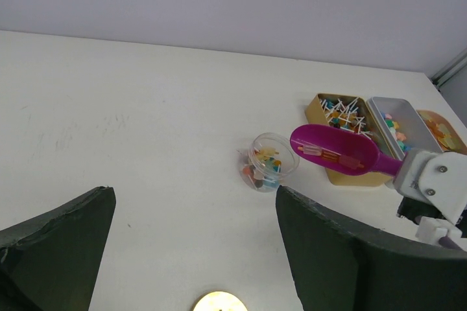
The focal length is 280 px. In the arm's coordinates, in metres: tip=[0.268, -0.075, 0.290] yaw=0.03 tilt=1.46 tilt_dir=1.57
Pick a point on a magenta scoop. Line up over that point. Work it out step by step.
Magenta scoop: at (338, 149)
Spot straight below the gripper: (156, 282)
Error right in the picture ~ 0.237 m
Error up in the picture ~ 0.164 m
Picture right, in the arm's axes = (cos(yaw), sin(yaw)) = (cos(0.03), sin(0.03)) = (1.000, 0.030)
Picture up, in the arm's axes = (-sin(yaw), cos(yaw)) = (-0.030, 1.000)
Move = error right * picture right + error up * picture up = 0.237 * (1.000, 0.030) + 0.164 * (-0.030, 1.000) = (0.232, 0.171) m
Goal = tip + move = (0.268, -0.075) + (0.232, 0.171) = (0.500, 0.096) m
Length of the move = sqrt(0.232**2 + 0.171**2) = 0.288 m
Lined up before the move (within 0.02 m)? 0.288 >= 0.02, so no
